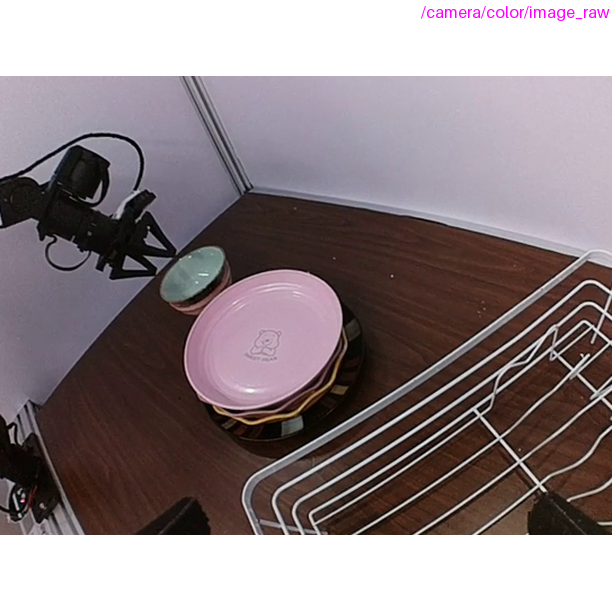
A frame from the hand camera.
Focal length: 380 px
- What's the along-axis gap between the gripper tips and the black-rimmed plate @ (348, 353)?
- 330mm
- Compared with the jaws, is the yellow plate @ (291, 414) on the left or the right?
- left
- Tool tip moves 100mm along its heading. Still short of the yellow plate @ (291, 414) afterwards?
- yes
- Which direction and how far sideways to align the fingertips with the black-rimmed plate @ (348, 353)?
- left: 21mm
